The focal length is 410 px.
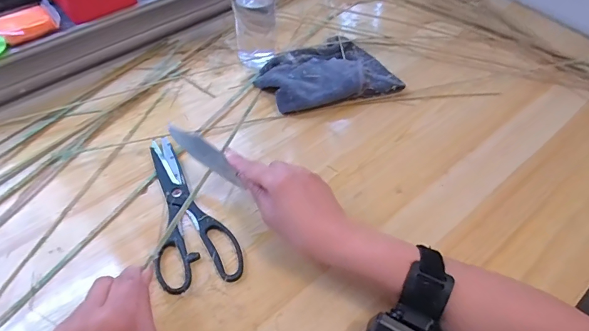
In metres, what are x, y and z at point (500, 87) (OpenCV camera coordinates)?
(0.305, -0.116, 0.605)

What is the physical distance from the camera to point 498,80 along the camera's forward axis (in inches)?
24.18

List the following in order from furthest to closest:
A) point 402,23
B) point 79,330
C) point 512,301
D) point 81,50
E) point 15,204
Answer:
point 402,23 > point 81,50 > point 15,204 > point 512,301 > point 79,330

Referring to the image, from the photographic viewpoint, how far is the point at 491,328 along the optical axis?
333 millimetres

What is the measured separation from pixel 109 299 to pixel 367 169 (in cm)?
31.2

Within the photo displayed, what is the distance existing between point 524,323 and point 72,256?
1.386 feet

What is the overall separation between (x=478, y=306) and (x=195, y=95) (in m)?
0.433

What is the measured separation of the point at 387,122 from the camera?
21.69 inches

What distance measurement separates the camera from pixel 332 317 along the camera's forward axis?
0.384 m

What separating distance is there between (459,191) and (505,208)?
0.185 feet

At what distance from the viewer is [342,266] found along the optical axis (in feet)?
1.189

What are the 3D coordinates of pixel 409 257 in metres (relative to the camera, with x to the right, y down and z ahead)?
(0.099, 0.079, 0.354)

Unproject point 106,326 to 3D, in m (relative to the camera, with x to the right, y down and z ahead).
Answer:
(-0.135, 0.116, 0.296)

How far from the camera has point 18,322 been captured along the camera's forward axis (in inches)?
14.98

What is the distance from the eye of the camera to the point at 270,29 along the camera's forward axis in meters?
0.573

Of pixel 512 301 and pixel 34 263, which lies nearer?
pixel 512 301

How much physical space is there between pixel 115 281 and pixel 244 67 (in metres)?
0.373

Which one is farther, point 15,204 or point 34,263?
point 15,204

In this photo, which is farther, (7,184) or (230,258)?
(7,184)

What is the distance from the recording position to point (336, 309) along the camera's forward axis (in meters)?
0.387

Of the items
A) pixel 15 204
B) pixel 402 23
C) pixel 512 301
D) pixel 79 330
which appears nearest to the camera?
pixel 79 330

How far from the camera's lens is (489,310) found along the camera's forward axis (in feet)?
1.102

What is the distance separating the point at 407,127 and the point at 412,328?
281mm
